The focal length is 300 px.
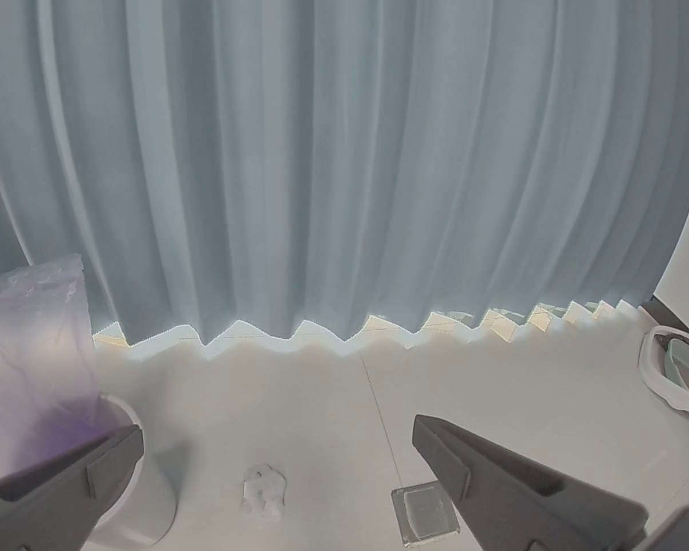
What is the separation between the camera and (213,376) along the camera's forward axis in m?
0.69

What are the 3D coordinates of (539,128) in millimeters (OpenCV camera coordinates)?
(463, -334, 600)

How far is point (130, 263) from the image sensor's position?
0.59 metres

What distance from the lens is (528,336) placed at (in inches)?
37.38

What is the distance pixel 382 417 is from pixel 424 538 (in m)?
0.28

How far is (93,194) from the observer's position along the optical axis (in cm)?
46.8

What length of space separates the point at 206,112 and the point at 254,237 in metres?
0.29

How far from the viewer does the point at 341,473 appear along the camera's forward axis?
1.760 feet

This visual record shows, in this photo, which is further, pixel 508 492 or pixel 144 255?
pixel 144 255

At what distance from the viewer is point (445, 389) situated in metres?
0.74

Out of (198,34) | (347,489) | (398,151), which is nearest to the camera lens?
(198,34)

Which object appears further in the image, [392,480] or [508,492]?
[392,480]

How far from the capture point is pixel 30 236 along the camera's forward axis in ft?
1.48

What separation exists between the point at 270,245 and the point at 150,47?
462mm

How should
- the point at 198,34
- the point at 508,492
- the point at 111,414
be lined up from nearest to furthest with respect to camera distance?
the point at 508,492
the point at 111,414
the point at 198,34

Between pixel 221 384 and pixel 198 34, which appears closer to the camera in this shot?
pixel 198 34

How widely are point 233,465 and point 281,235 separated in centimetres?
49.6

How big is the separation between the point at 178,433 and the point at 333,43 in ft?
2.84

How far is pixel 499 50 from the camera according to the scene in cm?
50.7

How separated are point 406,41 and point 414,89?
0.10 meters

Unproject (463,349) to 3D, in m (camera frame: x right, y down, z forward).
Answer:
(0.364, 0.219, 0.874)

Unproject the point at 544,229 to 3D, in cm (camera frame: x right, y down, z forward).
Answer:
(55.4, -12.7, 75.7)

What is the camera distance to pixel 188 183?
20.38 inches
